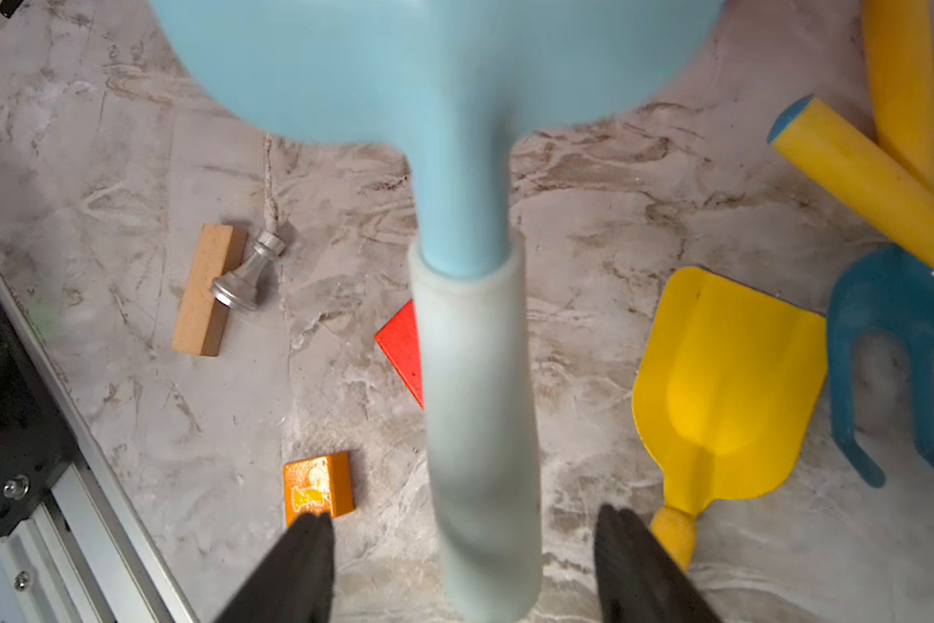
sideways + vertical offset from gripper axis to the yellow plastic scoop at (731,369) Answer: right by 11.9 cm, down by 7.4 cm
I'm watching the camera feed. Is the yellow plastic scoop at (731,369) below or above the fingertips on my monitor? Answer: above
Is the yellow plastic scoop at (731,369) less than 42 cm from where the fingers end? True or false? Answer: true
